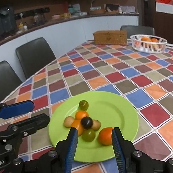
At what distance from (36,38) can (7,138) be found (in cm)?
123.1

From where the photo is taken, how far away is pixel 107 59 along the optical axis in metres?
0.637

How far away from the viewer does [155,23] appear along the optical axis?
1.735 meters

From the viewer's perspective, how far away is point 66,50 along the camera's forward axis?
5.278 feet

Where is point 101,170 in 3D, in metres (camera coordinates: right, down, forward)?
(0.026, 0.160, 0.192)

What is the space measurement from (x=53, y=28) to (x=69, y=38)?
0.334 metres

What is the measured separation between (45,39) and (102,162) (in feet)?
4.096

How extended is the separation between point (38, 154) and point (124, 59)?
1.870 ft

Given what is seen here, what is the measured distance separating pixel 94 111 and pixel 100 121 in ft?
0.131

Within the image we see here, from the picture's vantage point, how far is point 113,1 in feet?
5.560

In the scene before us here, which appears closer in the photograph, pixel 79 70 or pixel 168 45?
pixel 79 70

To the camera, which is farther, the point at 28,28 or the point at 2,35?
the point at 28,28

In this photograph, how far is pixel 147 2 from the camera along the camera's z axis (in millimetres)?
1587

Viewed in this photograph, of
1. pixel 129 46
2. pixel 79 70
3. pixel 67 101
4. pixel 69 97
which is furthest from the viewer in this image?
pixel 129 46

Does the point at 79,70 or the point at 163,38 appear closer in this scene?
the point at 79,70

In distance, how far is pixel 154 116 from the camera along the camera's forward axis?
0.276 m

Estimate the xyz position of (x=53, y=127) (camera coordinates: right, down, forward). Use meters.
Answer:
(-0.084, 0.100, 0.284)

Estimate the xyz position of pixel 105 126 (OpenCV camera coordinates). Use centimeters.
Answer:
(4.6, 9.6, 27.7)

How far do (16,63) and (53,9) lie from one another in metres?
1.379

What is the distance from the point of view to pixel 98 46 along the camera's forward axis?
0.881 m

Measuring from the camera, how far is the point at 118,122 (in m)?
0.279

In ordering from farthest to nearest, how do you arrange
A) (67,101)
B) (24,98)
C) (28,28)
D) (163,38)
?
(163,38)
(28,28)
(24,98)
(67,101)

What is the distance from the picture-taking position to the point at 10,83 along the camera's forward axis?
792 mm
